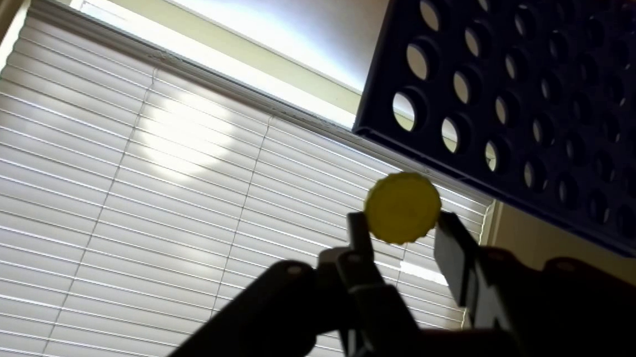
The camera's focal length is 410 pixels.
Input: From the camera's point of view, is the spot at pixel (248, 201) more than 10 in away? Answer yes or no.
Output: yes
Input: How far does the spot at pixel (452, 215) sit from the spot at pixel (286, 68)? Use inches. Digits only.
Output: 24.3
Input: Which of the board @ (530, 90) and the spot at pixel (133, 136) is at the front, depth-wise?
Output: board @ (530, 90)
Input: depth from camera for the spot at pixel (286, 68)
Use inches. Digits only.
Output: 28.6
Input: So how much further back is the spot at pixel (452, 215) than the spot at pixel (485, 288), then? Use inches. Digits only.
Output: 1.8
Input: I'm trying to tell which is farther from the camera, the spot at pixel (297, 267) or the spot at pixel (537, 37).
Output: spot at pixel (537, 37)
